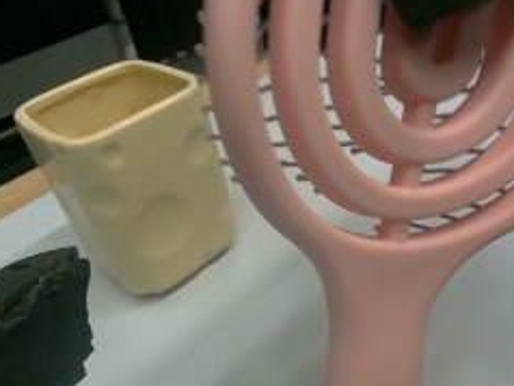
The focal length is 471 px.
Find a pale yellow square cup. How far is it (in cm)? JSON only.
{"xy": [130, 173], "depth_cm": 22.9}
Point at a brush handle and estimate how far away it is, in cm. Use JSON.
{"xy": [376, 348], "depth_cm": 10.3}
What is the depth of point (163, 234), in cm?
25.9
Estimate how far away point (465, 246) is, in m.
0.101
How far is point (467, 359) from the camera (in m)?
0.227
